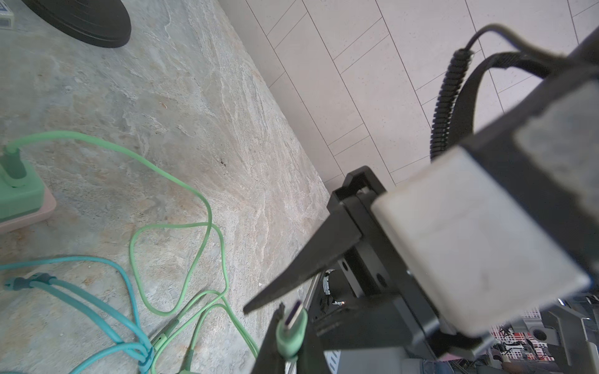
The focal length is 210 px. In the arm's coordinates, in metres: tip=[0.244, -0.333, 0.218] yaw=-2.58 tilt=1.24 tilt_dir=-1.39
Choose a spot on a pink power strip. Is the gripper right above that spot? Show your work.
Pink power strip: at (42, 214)
Spot straight below the gripper: (145, 333)
Offset right in the image ≈ -0.109 m
Offset up in the image ≈ 0.078 m
Image right, in the arm's axes = (cos(yaw), sin(yaw)) = (cos(-2.58), sin(-2.58)) = (-0.846, -0.533)
Image up, in the arm's axes = (-sin(yaw), cos(yaw)) = (0.533, -0.846)
Move = offset right × image right + offset up × image up = -0.109 × (-0.846, -0.533) + 0.078 × (0.533, -0.846) = (0.134, -0.008) m
Target = tip + move = (0.244, -0.333) + (0.134, -0.008) = (0.378, -0.341) m
Length of the move = √(0.134² + (-0.008)²) = 0.134 m
Lined up (within 0.02 m)? 0.134 ≥ 0.02, so no
